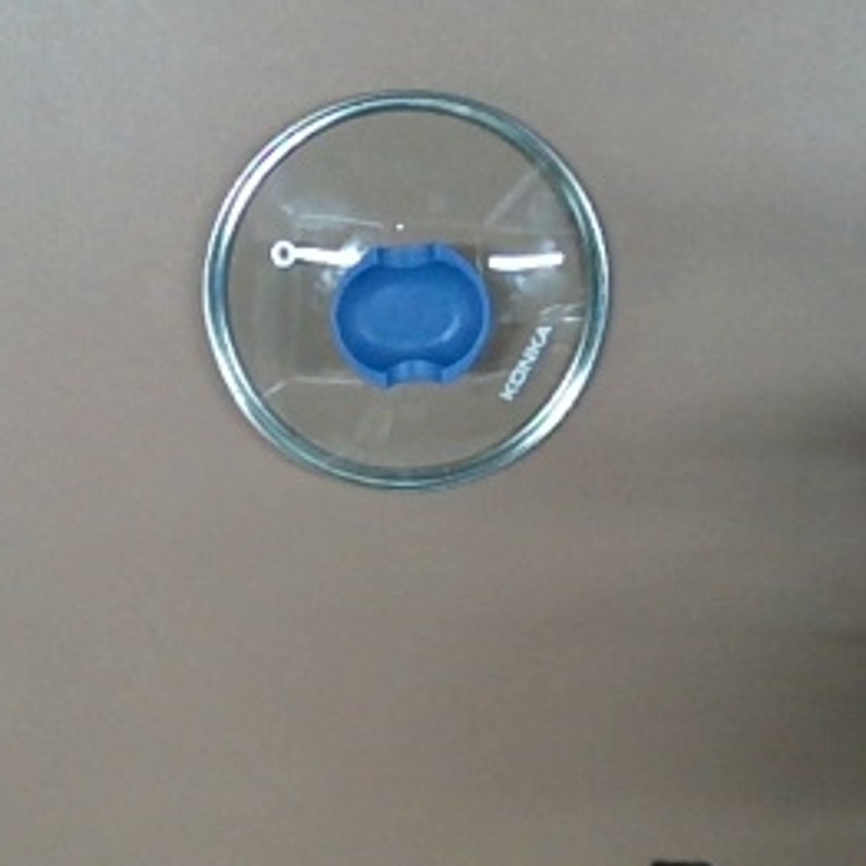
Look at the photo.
The real-world width of the lid is close to 0.172 m.
